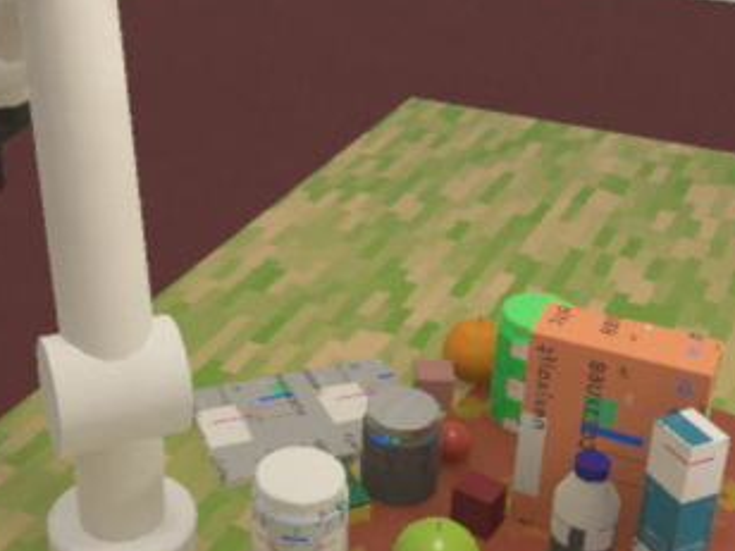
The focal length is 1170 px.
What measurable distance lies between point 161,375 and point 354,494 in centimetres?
26.0

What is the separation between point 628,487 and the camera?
1.10 metres

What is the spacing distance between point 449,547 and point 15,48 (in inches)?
23.27

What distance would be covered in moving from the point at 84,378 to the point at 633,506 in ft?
1.68

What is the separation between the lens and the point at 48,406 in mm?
1018

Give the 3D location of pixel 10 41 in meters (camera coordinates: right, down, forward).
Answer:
(-0.324, -0.212, 1.036)

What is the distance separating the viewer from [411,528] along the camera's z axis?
1052mm

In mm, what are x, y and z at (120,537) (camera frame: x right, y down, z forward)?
(-223, 236, 1057)

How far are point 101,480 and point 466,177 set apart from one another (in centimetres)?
102.0

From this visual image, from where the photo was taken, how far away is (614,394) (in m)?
1.06

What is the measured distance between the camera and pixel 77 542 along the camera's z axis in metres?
1.06

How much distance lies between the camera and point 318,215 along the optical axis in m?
1.76

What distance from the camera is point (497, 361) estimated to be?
1.27m

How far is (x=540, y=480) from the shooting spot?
113.4 centimetres

